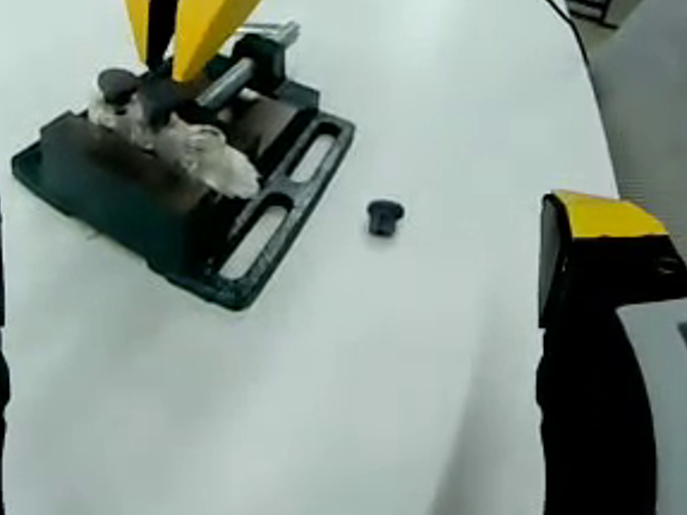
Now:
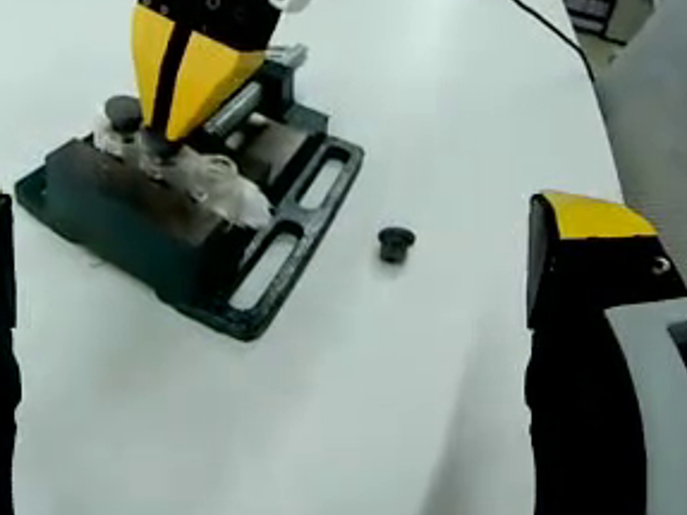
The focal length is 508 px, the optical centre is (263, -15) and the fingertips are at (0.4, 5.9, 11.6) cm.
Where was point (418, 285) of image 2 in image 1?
[409, 258]
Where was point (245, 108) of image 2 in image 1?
[236, 83]
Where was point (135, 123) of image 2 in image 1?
[127, 96]
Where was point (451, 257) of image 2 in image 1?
[443, 232]
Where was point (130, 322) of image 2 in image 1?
[123, 292]
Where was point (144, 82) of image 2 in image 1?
[136, 18]
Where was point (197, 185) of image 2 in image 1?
[186, 155]
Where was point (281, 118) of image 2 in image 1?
[272, 93]
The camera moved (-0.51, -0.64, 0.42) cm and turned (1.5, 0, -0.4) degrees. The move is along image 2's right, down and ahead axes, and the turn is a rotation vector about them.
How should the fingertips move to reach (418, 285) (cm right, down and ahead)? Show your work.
Match in image 1: (409, 258)
Lens distortion: too large to triangulate
Depth ~ 21.1 cm
Right of the camera ~ 7.7 cm
Down from the camera ~ 14.9 cm
Offset = (right, down, depth) - fingertips = (7.7, 14.9, 21.1) - (0.4, 5.9, 11.6) = (7.3, 9.0, 9.5) cm
Would the fingertips close on that exact spot? no
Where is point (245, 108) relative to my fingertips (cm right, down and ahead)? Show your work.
Match in image 1: (236, 83)
Lens distortion: too large to triangulate
Depth ~ 27.9 cm
Right of the camera = (x - centre x) * depth / focal length = (245 - 263) * 27.9 / 508 = -1.0 cm
Down from the camera = (y - centre y) * depth / focal length = (108 - (-15)) * 27.9 / 508 = 6.8 cm
Offset = (right, down, depth) - fingertips = (-1.0, 6.8, 27.9) - (0.4, 5.9, 11.6) = (-1.4, 0.9, 16.3) cm
Would the fingertips close on that exact spot? no
